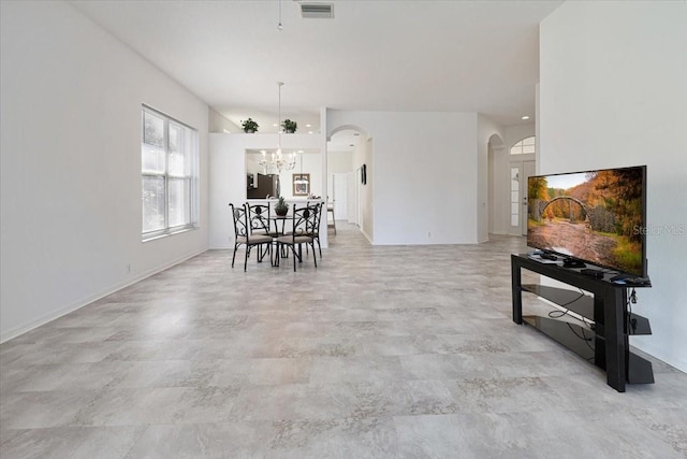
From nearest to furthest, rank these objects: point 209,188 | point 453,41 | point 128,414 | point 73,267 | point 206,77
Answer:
point 128,414
point 73,267
point 453,41
point 206,77
point 209,188

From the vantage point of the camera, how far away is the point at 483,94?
6371 millimetres

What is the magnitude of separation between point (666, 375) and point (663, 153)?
1.36m

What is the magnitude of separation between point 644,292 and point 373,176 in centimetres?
591

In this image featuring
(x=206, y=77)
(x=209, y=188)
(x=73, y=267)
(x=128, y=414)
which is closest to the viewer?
(x=128, y=414)

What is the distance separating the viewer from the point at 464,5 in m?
3.38

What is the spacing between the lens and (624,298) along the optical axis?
1822mm

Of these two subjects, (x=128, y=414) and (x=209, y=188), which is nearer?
(x=128, y=414)

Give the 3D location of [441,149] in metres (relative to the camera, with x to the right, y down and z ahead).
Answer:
(2.24, -1.81, 7.79)

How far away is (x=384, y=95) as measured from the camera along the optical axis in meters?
6.34

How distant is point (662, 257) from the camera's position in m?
2.20

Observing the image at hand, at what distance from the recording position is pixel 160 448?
1.42m

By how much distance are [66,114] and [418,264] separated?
184 inches

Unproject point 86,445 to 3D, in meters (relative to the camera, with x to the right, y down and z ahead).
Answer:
(-1.08, 0.91, 1.44)

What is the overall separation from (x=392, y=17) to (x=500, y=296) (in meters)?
3.15

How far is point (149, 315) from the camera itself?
3102 millimetres

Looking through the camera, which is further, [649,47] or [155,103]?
[155,103]

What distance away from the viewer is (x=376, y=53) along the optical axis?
4.48 metres

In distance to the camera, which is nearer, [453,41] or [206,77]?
[453,41]

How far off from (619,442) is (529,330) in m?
1.29

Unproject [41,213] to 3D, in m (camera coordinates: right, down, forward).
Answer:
(-2.58, -0.14, 2.92)

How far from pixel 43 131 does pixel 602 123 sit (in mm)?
4611

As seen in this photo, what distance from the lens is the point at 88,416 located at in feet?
5.38
